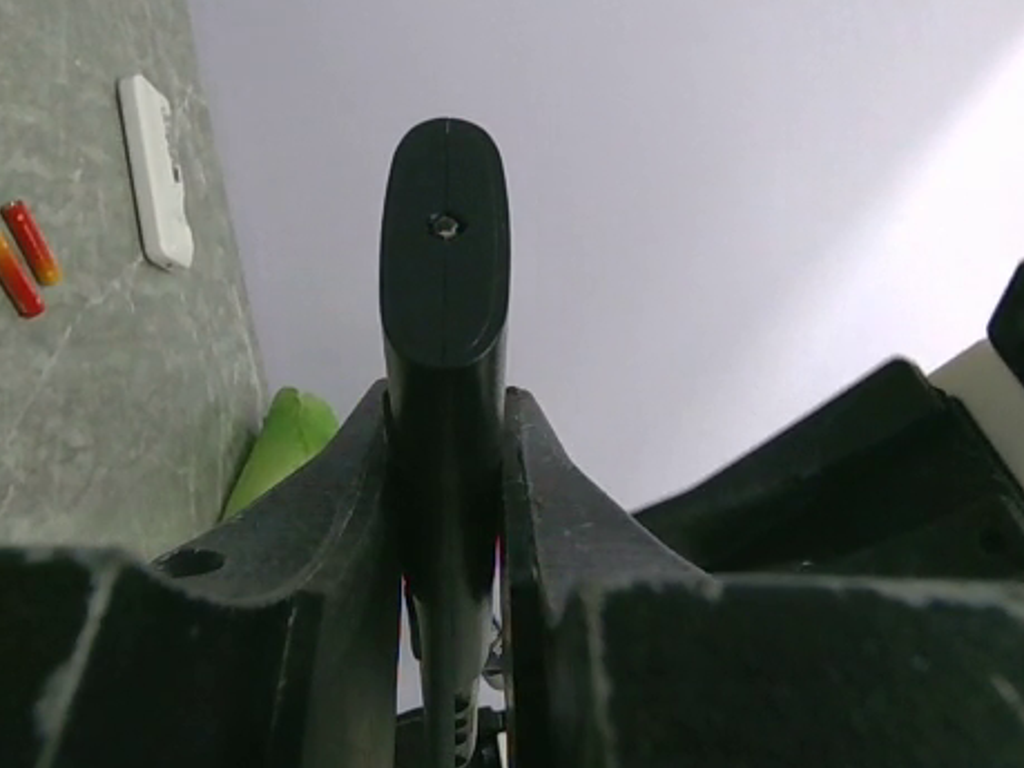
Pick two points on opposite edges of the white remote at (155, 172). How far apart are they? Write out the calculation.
Real span ~ 13.5 cm
Opposite edges: (139, 74), (172, 268)
Span in pixels = sqrt((172 - 139)**2 + (268 - 74)**2) = 197 px
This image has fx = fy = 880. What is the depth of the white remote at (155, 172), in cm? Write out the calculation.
Depth = focal length * real span / span in pixels = 880 * 13.5 / 197 = 60.3 cm
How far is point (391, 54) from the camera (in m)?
0.845
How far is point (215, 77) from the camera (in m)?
0.843
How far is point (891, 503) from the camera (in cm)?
25.9
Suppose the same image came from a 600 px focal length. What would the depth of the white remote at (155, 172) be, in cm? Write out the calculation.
Depth = focal length * real span / span in pixels = 600 * 13.5 / 197 = 41.1 cm
